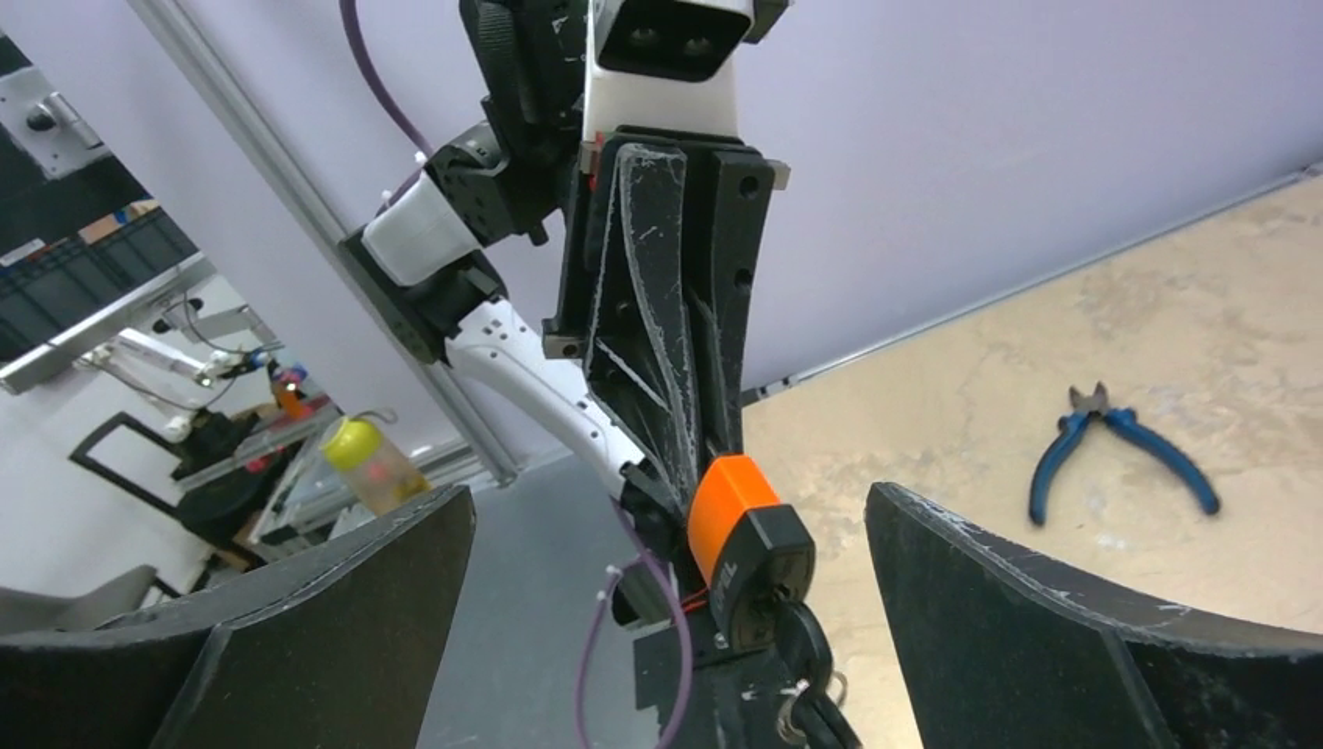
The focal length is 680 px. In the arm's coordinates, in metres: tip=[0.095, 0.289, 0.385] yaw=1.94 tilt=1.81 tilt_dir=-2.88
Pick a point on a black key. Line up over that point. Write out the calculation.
Black key: at (799, 632)
Where the gripper would land: below the picture
Error right in the picture: about 0.013 m
Error up in the picture: about 0.005 m
Picture right, in the arm's axes = (cos(yaw), sin(yaw)) = (cos(1.94), sin(1.94)) = (-0.361, 0.933)
Picture up, in the arm's axes = (-sin(yaw), cos(yaw)) = (-0.933, -0.361)
Move = error right * picture right + error up * picture up = 0.013 * (-0.361, 0.933) + 0.005 * (-0.933, -0.361) = (-0.009, 0.010) m
Target = tip + move = (0.095, 0.289) + (-0.009, 0.010) = (0.086, 0.299) m
Length of the move = sqrt((-0.009)^2 + 0.010^2) = 0.013 m
Lined up to begin with (within 0.02 m)? 0.013 < 0.02, so yes
